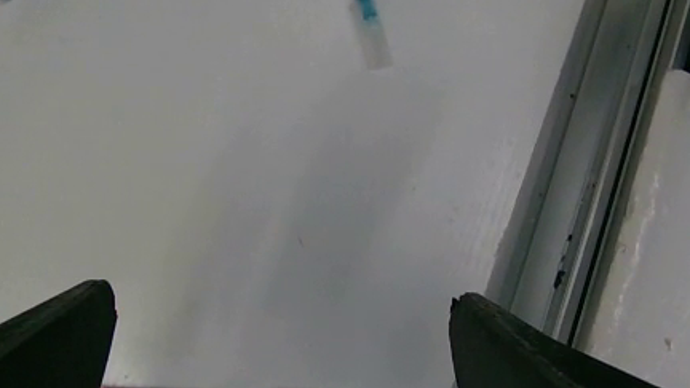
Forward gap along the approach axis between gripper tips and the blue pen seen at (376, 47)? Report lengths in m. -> 0.244 m
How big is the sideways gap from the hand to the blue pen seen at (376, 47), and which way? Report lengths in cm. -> right by 4.8 cm
